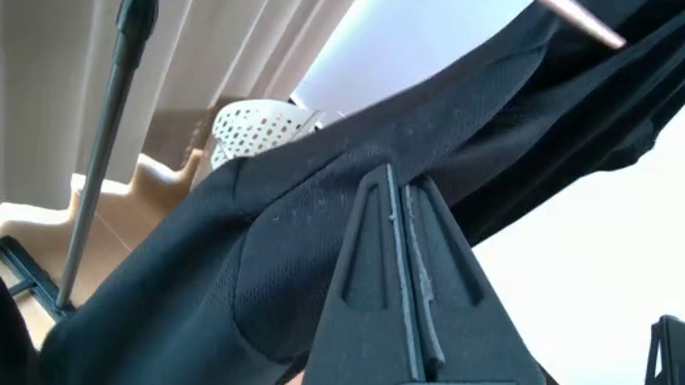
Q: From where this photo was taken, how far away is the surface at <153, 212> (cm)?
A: around 122.6 cm
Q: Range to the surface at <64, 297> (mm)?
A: around 893 mm
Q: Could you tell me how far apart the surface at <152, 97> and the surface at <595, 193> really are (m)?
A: around 1.218 m
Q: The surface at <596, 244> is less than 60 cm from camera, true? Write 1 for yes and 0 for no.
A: 0
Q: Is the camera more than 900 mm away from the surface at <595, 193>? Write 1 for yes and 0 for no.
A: 1
